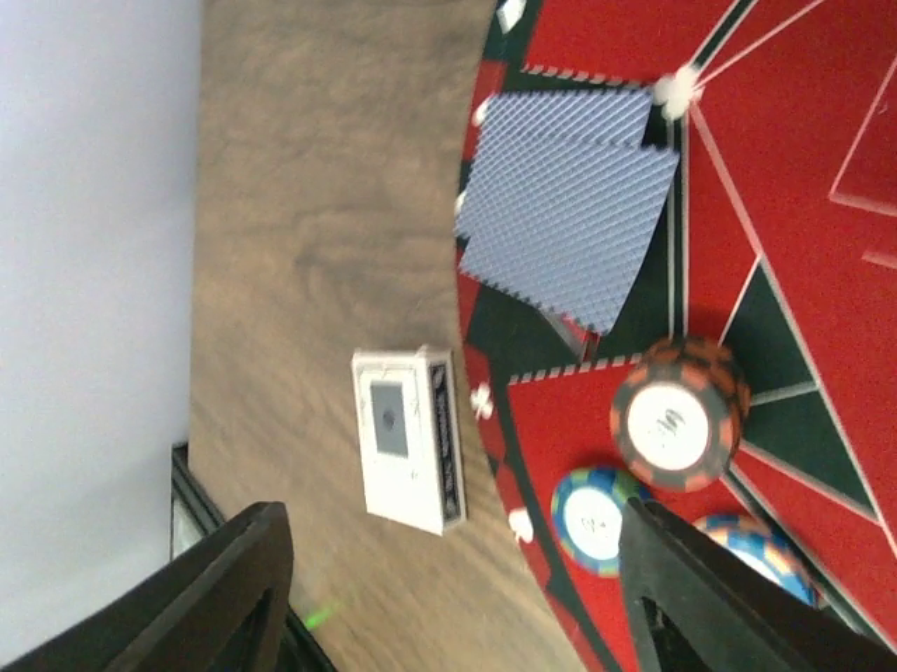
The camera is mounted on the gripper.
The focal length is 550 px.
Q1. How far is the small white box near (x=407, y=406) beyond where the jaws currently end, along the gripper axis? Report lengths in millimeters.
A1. 166 millimeters

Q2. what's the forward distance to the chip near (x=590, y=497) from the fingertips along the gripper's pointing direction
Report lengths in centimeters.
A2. 9 centimeters

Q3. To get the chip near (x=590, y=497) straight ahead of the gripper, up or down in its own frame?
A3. down

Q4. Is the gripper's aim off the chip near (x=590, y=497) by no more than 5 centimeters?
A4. no

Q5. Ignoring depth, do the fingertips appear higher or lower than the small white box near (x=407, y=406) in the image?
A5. lower

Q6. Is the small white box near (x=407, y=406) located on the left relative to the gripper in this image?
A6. yes

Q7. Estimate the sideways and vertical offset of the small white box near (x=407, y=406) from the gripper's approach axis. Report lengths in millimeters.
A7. left: 24 millimeters; down: 80 millimeters

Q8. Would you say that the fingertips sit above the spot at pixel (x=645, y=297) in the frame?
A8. no

